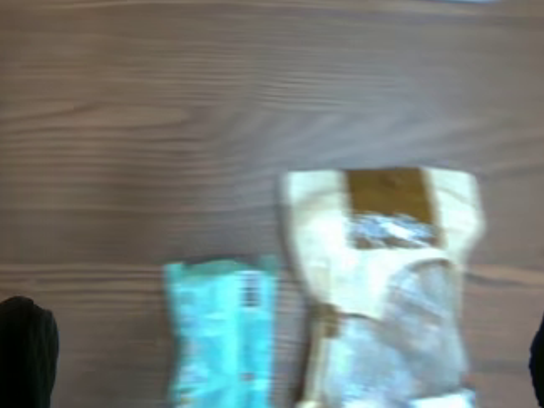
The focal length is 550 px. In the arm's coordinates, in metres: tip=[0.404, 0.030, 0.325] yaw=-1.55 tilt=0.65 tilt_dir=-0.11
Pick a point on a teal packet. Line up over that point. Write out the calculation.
Teal packet: at (223, 290)
Going straight down, the gripper lands at: (246, 261)
Offset right in the image ≈ -0.016 m
Offset up in the image ≈ -0.020 m
Image right, in the arm's axes = (cos(yaw), sin(yaw)) = (cos(-1.55), sin(-1.55)) = (0.021, -1.000)
Image up, in the arm's axes = (-sin(yaw), cos(yaw)) = (1.000, 0.021)
Move = offset right × image right + offset up × image up = -0.016 × (0.021, -1.000) + (-0.020) × (1.000, 0.021) = (-0.020, 0.016) m
Target = tip + move = (0.404, 0.030) + (-0.020, 0.016) = (0.384, 0.046) m
Distance to move = √((-0.020)² + 0.016²) = 0.026 m
Lined up before the move (within 0.02 m)? 0.026 ≥ 0.02, so no
